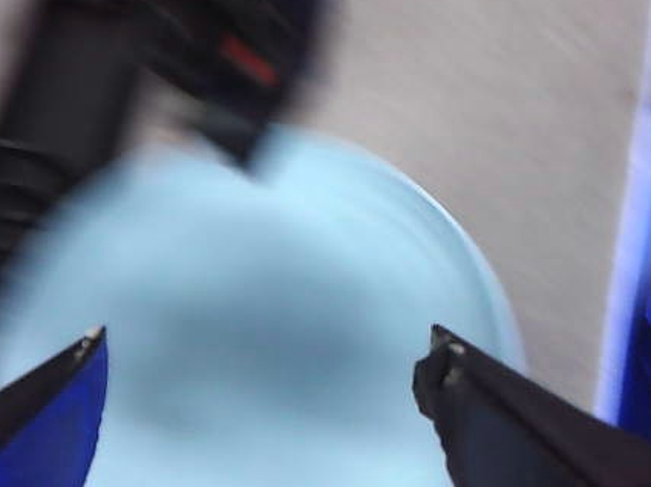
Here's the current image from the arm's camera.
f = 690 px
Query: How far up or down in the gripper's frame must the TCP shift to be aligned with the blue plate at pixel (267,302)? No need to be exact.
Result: It's 9 cm down in the gripper's frame.
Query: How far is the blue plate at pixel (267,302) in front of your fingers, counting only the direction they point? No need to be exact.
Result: Still 18 cm.
